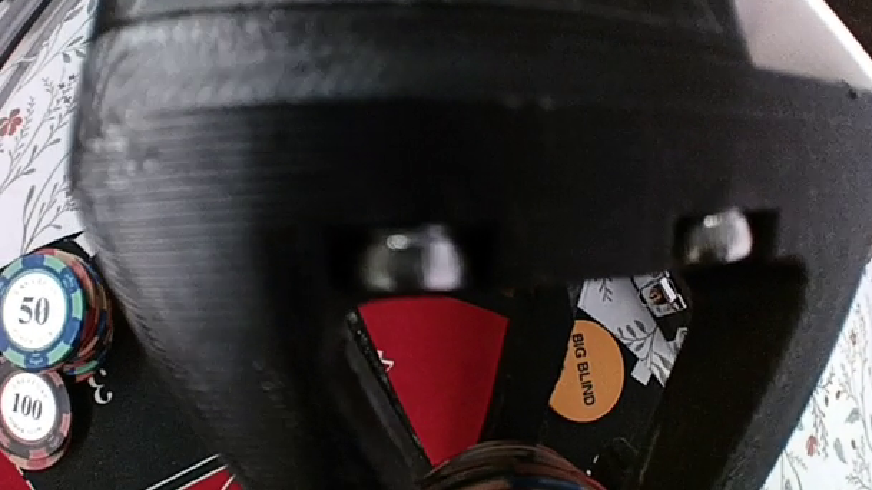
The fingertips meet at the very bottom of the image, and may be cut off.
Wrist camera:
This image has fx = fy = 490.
Is the orange BIG BLIND button positioned to the left or right of the gripper in this frame?
Right
